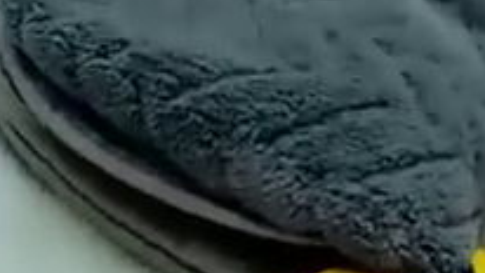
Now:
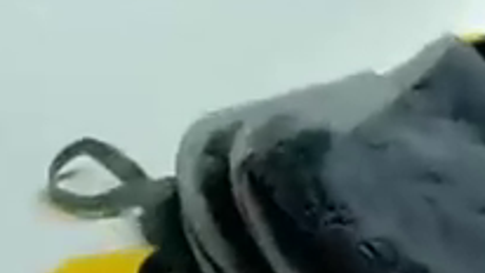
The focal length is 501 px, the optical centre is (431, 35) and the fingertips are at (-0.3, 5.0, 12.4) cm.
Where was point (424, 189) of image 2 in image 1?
out of view
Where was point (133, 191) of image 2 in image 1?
out of view
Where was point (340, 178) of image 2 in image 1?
out of view
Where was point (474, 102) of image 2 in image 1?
out of view
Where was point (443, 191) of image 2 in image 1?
out of view
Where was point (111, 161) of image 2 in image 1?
out of view
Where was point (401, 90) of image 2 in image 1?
out of view
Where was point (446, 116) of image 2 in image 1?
out of view
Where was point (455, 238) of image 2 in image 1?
[206, 12]
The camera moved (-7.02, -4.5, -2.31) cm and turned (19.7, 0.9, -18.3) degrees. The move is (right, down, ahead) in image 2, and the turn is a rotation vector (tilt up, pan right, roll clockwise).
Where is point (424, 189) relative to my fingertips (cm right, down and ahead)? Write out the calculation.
In image 1: out of view, so can't triangulate
Estimated depth ≈ 15.8 cm
Right of the camera = (x - centre x) · depth / focal length = (424 - 431) · 15.8 / 501 = -0.2 cm
Down from the camera = (y - centre y) · depth / focal length = (189 - 35) · 15.8 / 501 = 4.9 cm
Offset = (right, down, depth) - fingertips = (-0.2, 4.9, 15.8) - (-0.3, 5.0, 12.4) = (0.1, -0.1, 3.4) cm
Between the fingers? no
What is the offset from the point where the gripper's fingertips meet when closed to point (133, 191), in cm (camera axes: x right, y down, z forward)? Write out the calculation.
In image 1: out of view, so can't triangulate
Estimated depth ≈ 13.6 cm
Right of the camera ≈ -9.7 cm
Down from the camera ≈ 5.1 cm
Offset = (right, down, depth) - fingertips = (-9.7, 5.1, 13.6) - (-0.3, 5.0, 12.4) = (-9.4, 0.1, 1.2) cm
Between the fingers? no
